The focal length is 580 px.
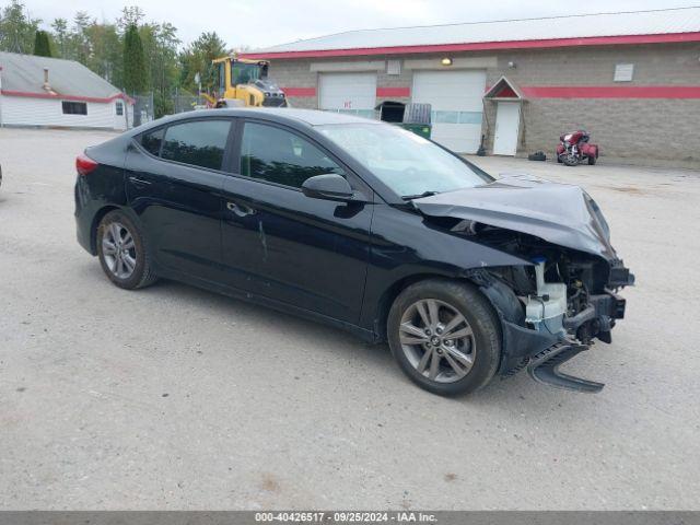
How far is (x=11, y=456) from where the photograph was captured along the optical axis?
275 cm

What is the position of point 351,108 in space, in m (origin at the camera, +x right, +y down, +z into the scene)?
(0.08, -7.92, 30.09)

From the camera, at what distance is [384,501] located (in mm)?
2562

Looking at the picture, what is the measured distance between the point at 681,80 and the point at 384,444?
2445 cm

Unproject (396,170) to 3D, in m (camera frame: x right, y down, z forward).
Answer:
(0.32, -0.64, 4.05)

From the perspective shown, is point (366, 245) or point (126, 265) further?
point (126, 265)

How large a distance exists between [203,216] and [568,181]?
14002 mm

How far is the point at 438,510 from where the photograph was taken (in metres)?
2.53

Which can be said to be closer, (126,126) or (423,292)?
(423,292)

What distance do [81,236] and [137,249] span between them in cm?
78

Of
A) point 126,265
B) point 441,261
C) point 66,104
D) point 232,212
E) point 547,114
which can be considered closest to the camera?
point 441,261

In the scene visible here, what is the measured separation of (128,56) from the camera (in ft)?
157

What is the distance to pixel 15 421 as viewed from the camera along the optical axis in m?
3.03

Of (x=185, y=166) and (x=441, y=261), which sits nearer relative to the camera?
(x=441, y=261)

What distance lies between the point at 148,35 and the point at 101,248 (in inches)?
2714

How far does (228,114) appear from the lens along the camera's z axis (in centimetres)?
448

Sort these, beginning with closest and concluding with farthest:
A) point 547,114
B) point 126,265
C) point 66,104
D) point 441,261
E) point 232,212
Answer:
point 441,261 < point 232,212 < point 126,265 < point 547,114 < point 66,104

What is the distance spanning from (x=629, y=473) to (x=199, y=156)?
356 cm

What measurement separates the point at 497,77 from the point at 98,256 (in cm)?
2405

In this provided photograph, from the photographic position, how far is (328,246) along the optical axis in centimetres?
381

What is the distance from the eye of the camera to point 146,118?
4341cm

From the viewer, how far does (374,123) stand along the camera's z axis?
478 centimetres

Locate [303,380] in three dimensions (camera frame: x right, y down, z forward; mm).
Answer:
(-290, 734, 3643)
